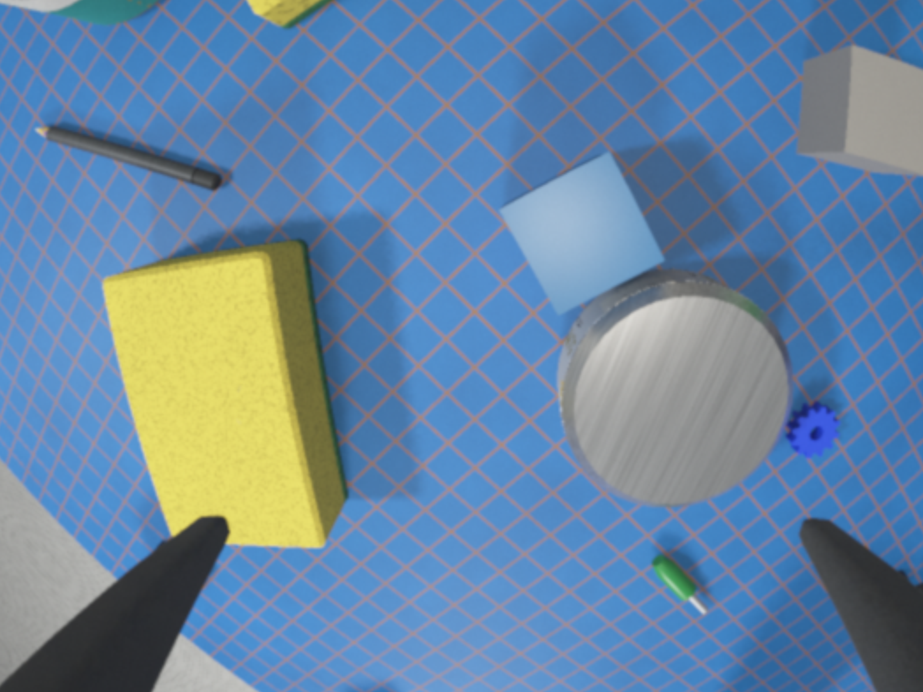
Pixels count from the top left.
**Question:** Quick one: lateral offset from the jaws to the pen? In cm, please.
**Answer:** left: 15.5cm

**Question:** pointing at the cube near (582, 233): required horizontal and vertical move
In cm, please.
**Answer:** right: 2.0cm; up: 3.5cm

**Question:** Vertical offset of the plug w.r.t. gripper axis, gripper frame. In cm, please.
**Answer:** down: 12.0cm

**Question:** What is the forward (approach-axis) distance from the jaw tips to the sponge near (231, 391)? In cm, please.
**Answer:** around 10.1cm

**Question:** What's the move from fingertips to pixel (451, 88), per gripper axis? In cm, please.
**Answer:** left: 2.2cm; up: 8.4cm; forward: 14.1cm

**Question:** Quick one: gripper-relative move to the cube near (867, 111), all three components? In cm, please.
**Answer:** right: 11.6cm; up: 8.3cm; forward: 10.0cm

